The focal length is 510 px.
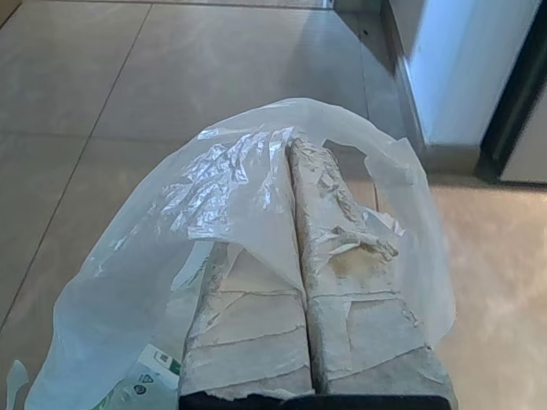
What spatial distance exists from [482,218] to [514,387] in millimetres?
319

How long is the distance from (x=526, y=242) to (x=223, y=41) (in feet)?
2.894

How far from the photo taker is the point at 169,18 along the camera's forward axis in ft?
4.699

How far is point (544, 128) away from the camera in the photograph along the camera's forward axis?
0.910m

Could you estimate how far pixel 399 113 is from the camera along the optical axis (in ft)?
3.839

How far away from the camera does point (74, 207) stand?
0.947m

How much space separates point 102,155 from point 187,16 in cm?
59.7

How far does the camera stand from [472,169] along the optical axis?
103.3cm

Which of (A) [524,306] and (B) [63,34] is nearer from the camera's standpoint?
(A) [524,306]

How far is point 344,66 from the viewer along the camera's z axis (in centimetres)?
128.6

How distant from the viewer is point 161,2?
1488 mm

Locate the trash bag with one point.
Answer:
(145, 269)

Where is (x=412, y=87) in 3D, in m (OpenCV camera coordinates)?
(0.300, -0.259, 1.126)

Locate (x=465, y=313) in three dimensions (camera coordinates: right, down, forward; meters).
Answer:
(0.303, 0.172, 0.838)

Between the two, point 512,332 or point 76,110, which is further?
point 76,110

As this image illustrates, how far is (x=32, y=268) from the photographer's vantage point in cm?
85.4

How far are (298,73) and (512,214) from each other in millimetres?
592

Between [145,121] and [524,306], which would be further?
[145,121]
